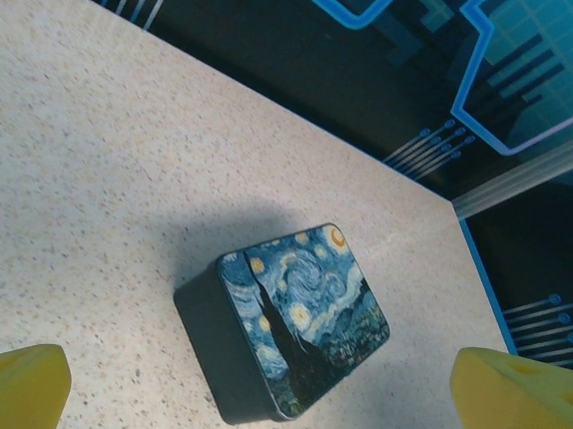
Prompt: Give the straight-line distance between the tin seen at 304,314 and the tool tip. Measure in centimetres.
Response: 23.6cm

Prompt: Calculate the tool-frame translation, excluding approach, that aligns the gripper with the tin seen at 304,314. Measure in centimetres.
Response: right: 3.8cm, then down: 14.1cm

